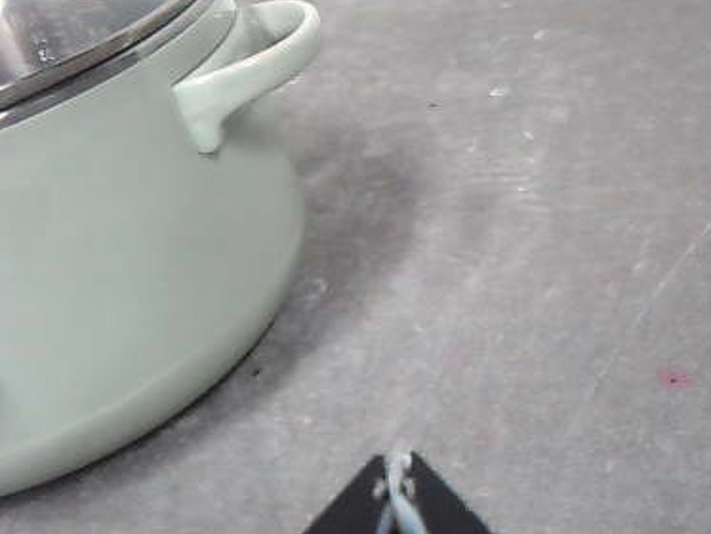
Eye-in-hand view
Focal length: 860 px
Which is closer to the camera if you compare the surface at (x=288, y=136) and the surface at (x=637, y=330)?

Should be the surface at (x=637, y=330).

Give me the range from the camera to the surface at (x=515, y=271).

The camera is 36.4 centimetres from the surface at (x=515, y=271).

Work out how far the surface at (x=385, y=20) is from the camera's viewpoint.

About 66.3 centimetres from the camera.

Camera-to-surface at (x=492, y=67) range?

Roughly 54.9 centimetres.

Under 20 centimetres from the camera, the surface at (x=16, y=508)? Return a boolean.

False

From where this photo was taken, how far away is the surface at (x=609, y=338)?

Roughly 31.6 centimetres from the viewpoint.

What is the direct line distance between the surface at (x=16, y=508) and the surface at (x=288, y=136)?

Looks like 28.6 centimetres.

